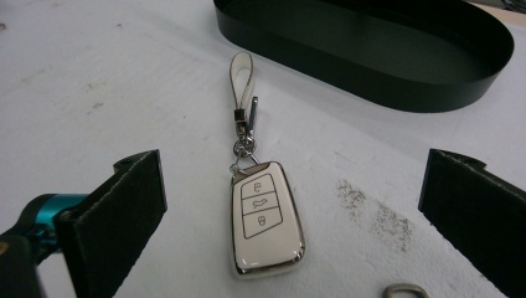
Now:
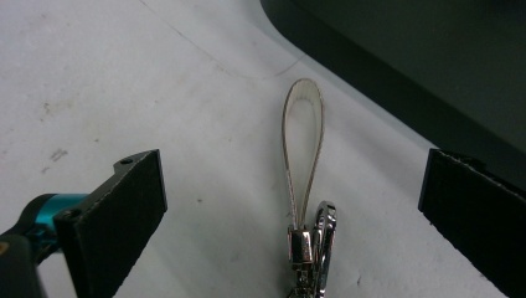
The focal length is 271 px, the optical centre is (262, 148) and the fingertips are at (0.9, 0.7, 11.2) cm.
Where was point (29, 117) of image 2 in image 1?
[78, 91]
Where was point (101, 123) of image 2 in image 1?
[124, 89]
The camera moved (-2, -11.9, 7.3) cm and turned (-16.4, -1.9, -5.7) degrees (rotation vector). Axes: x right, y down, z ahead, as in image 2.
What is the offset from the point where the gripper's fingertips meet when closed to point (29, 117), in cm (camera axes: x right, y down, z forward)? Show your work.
Match in image 1: (78, 91)
Lens distortion: small
Without the rotation = (78, 91) rotated by (16.4, 1.9, 5.7) degrees = (81, -16)
Parallax in y = -16 - 117 = -133 px
Pixels from centre = -16 - 148 = -164 px
Depth = (focal length × move down - pixels from centre × move ahead) / parallax = (271 × (-11.9) - (-164) × 7.3) / (-133) = (-3224.9 - (-1197.2)) / (-133) = -2027.7 / (-133) = 15.2 cm
Right of the camera ≈ -13.3 cm
Down from the camera ≈ -1.8 cm
From the fingertips = (right, down, depth) - fingertips = (-13.3, -1.8, 15.2) - (0.9, 0.7, 11.2) = (-14.2, -2.5, 4.0) cm
Between the fingers? no
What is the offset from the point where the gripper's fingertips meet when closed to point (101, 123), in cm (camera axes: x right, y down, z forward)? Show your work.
Match in image 1: (124, 89)
Lens distortion: small
Without the rotation = (124, 89) rotated by (16.4, 1.9, 5.7) degrees = (131, -14)
Parallax in y = -14 - 123 = -137 px
Pixels from centre = -14 - 148 = -162 px
Depth = (focal length × move down - pixels from centre × move ahead) / parallax = (271 × (-11.9) - (-162) × 7.3) / (-137) = (-3224.9 - (-1182.6)) / (-137) = -2042.3 / (-137) = 14.9 cm
Right of the camera ≈ -9.0 cm
Down from the camera ≈ -1.4 cm
From the fingertips = (right, down, depth) - fingertips = (-9.0, -1.4, 14.9) - (0.9, 0.7, 11.2) = (-9.9, -2.1, 3.7) cm
Between the fingers? no
